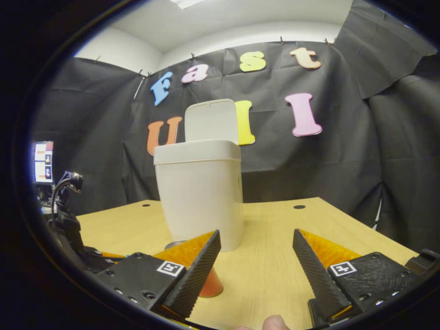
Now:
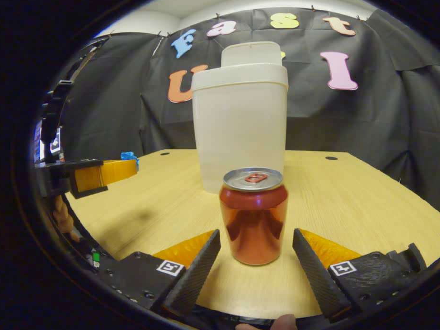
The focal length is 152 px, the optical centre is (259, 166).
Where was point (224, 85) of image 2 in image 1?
[177, 163]
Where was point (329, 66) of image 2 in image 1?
[293, 112]
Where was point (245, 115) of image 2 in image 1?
[196, 191]
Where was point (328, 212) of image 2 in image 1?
[276, 269]
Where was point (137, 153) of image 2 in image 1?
[121, 201]
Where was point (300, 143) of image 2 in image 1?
[270, 194]
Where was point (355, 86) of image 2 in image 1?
[319, 130]
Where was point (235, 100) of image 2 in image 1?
[186, 178]
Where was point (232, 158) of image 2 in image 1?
[191, 226]
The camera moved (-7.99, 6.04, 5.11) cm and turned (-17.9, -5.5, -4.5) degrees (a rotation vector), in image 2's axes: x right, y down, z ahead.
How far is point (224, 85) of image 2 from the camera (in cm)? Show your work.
In image 1: (177, 163)
Lens distortion: too large to triangulate
Estimated depth: about 24.6 cm
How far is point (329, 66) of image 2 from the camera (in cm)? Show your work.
In image 1: (293, 112)
Lens distortion: too large to triangulate
Estimated depth: about 58.3 cm
